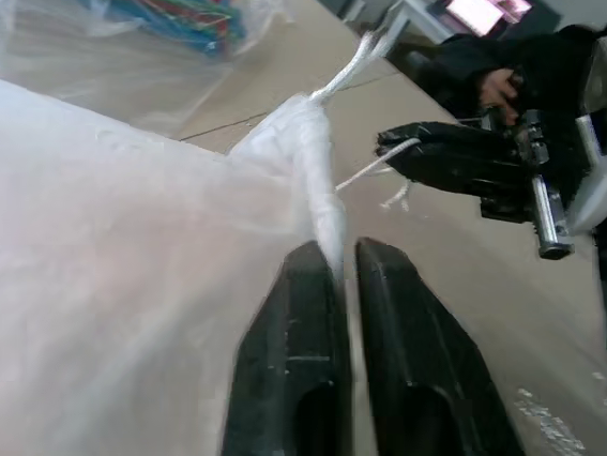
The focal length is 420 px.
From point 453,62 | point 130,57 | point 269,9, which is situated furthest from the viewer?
point 453,62

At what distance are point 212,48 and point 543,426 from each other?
1.271ft

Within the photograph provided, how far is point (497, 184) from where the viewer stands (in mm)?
211

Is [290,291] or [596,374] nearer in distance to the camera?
[290,291]

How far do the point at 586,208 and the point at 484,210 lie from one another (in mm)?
47

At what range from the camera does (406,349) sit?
6.1 cm

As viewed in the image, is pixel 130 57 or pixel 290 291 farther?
pixel 130 57

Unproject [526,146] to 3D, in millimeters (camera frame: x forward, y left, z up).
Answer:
(204, -108, 40)

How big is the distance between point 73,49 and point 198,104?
0.09 metres

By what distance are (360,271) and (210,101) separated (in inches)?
11.14

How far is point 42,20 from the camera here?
0.25 m

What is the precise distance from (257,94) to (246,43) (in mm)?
76

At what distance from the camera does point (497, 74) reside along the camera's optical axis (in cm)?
88.0

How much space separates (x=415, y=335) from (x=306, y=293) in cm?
1.9

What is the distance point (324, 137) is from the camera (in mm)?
123

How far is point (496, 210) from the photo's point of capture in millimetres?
224

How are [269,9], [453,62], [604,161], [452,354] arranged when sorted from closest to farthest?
[452,354] → [604,161] → [269,9] → [453,62]

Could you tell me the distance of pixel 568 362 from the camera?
0.35 meters

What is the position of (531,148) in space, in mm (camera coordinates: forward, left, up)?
(200, -109, 38)

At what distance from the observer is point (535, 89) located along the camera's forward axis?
2.875 feet

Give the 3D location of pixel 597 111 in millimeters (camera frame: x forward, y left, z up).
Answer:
(194, -136, 54)

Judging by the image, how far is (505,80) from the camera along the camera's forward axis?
0.87m

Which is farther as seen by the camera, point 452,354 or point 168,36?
point 168,36
